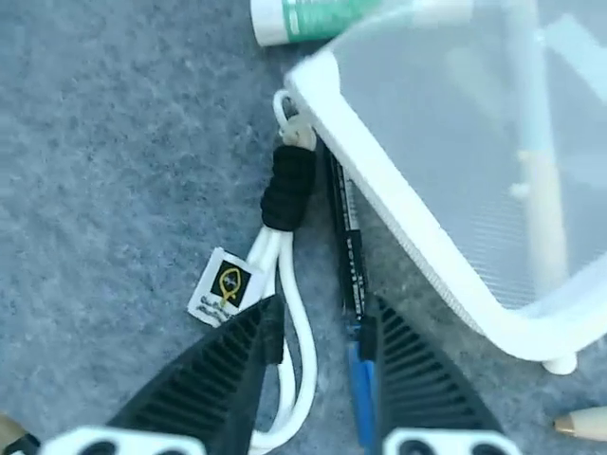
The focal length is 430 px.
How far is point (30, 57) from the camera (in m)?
0.195
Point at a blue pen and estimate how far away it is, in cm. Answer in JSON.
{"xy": [353, 275], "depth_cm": 16.5}
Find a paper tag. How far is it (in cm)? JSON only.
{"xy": [230, 284], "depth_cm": 17.2}
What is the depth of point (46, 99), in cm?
19.2
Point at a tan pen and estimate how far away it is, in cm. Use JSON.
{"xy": [586, 424], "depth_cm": 15.2}
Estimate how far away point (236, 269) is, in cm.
17.2
